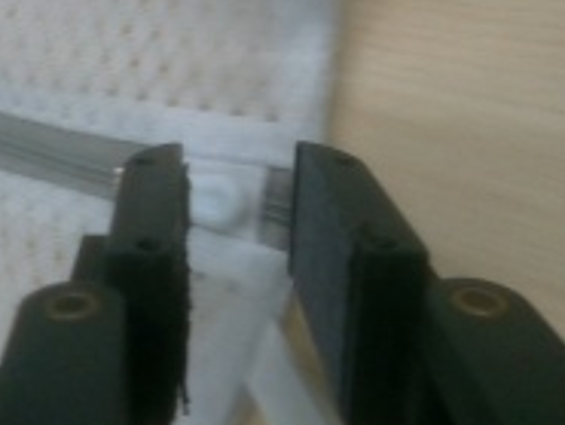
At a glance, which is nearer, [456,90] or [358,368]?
[358,368]

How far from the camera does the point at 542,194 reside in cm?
12.7

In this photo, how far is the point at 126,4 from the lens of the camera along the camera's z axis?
5.58 inches

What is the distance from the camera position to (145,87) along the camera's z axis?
0.140 m

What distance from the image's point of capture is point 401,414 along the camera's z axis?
0.082 m

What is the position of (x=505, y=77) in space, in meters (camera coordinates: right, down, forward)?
(0.041, -0.025, 0.129)

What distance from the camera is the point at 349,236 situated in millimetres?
79

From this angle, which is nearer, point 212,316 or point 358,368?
point 358,368

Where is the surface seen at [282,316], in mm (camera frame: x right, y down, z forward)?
(0, 18, 123)

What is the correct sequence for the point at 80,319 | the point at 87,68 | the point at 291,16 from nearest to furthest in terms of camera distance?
the point at 80,319
the point at 291,16
the point at 87,68

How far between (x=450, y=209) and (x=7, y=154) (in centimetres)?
10.3

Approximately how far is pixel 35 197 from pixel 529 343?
4.70 inches

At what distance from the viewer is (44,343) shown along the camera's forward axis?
0.206 feet

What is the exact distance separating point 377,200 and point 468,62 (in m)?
0.057

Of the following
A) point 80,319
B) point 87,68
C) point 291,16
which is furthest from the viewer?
point 87,68

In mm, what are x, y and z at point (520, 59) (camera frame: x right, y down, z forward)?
(44, -29, 129)

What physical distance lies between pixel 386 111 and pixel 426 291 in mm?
65

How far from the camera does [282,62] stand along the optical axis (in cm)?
12.3

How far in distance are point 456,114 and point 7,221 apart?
10.4 cm

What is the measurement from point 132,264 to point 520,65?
88 millimetres

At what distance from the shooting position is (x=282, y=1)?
0.398 ft

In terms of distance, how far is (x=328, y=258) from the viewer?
8.6cm

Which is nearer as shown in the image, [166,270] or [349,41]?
[166,270]
